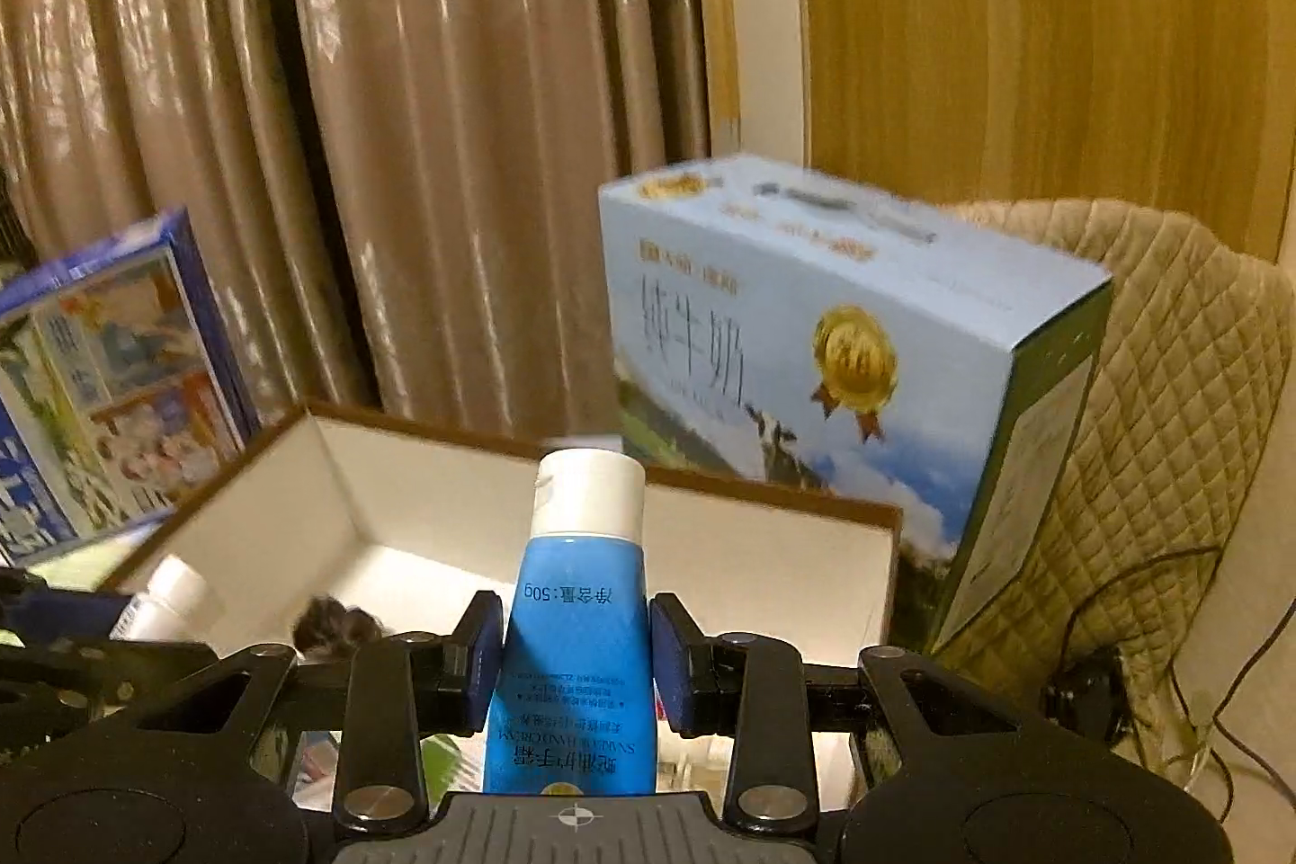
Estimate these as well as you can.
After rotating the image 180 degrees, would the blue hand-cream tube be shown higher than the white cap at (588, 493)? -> yes
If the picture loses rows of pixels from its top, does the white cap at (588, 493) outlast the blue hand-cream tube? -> no
